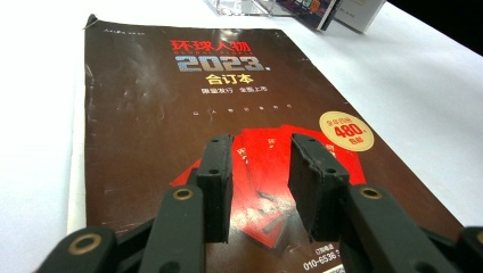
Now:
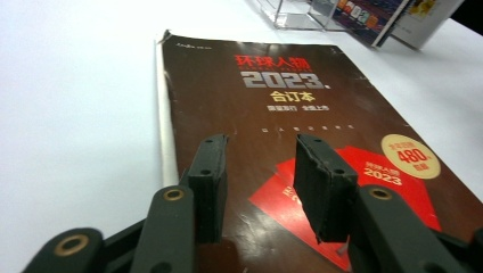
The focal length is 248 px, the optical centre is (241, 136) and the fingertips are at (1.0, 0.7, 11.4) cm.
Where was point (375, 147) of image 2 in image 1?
[312, 124]
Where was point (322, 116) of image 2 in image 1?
[260, 97]
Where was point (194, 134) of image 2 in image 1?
[113, 120]
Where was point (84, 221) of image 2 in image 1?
out of view
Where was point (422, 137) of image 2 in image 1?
[359, 112]
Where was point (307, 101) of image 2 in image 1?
[244, 83]
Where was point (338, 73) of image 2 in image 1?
[281, 55]
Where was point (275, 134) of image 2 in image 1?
[206, 117]
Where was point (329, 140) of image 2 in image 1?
[265, 119]
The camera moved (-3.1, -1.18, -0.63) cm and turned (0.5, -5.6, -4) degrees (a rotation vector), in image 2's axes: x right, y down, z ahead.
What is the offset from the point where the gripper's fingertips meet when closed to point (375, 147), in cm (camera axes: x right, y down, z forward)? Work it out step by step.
In image 1: (312, 124)
Lens distortion: small
Corrected for the turn = (312, 124) rotated by (-0.5, 5.6, 4) degrees = (340, 132)
Disparity in x = 340 - 375 = -35 px
Pixels from centre = 340 - 241 = 99 px
Depth = (focal length * move right - pixels from centre * move ahead) / disparity = (248 * (-3.1) - 99 * (-0.63)) / (-35) = (-768.8 - (-62.37)) / (-35) = -706.43 / (-35) = 20.2 cm
Right of the camera = (x - centre x) * depth / focal length = (375 - 241) * 20.2 / 248 = 10.9 cm
Down from the camera = (y - centre y) * depth / focal length = (147 - 136) * 20.2 / 248 = 0.9 cm
From the fingertips = (right, down, depth) - fingertips = (10.9, 0.9, 20.2) - (1.0, 0.7, 11.4) = (9.9, 0.2, 8.8) cm
Is that point where the fingertips would close? no
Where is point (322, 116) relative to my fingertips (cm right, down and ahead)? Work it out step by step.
In image 1: (260, 97)
Lens distortion: small
Corrected for the turn = (260, 97) rotated by (-0.5, 5.6, 4) degrees = (287, 101)
Disparity in x = 287 - 322 = -35 px
Pixels from centre = 287 - 241 = 46 px
Depth = (focal length * move right - pixels from centre * move ahead) / disparity = (248 * (-3.1) - 46 * (-0.63)) / (-35) = (-768.8 - (-28.98)) / (-35) = -739.82 / (-35) = 21.1 cm
Right of the camera = (x - centre x) * depth / focal length = (322 - 241) * 21.1 / 248 = 6.9 cm
Down from the camera = (y - centre y) * depth / focal length = (116 - 136) * 21.1 / 248 = -1.7 cm
From the fingertips = (right, down, depth) - fingertips = (6.9, -1.7, 21.1) - (1.0, 0.7, 11.4) = (5.9, -2.4, 9.7) cm
Is that point where the fingertips would close? no
